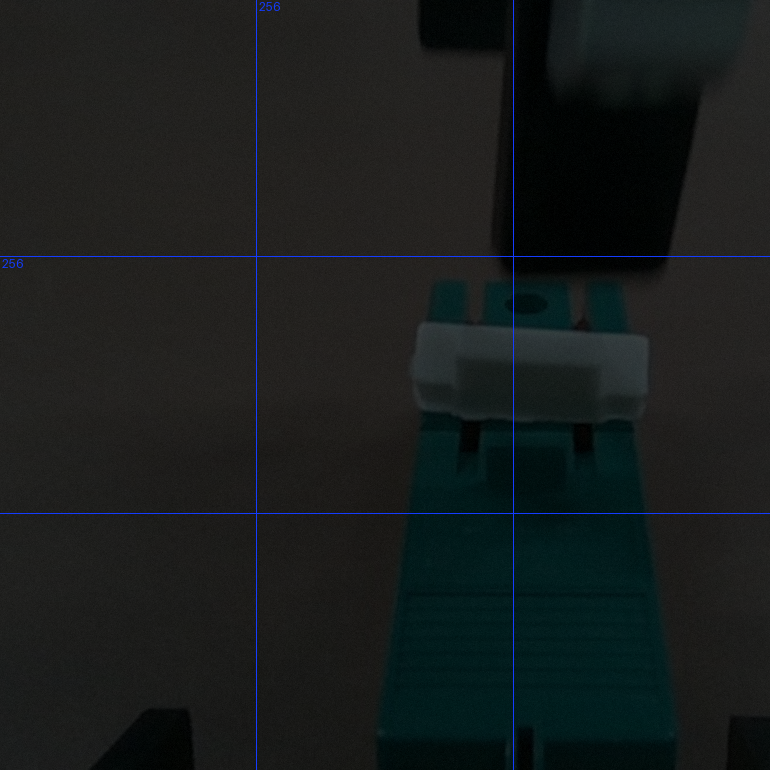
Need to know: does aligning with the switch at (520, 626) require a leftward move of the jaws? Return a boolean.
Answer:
false
